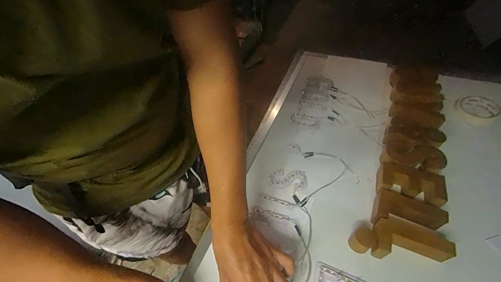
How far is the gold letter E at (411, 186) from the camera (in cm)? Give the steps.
Opposite edges: (376, 174), (447, 192)
True span ~ 14.9 cm
Apparent span = sqrt((447 - 376)**2 + (192 - 174)**2) = 73 px
Focal length ~ 230 px
Distance = focal length * true span / apparent span = 230 * 14.9 / 73 = 46.9 cm
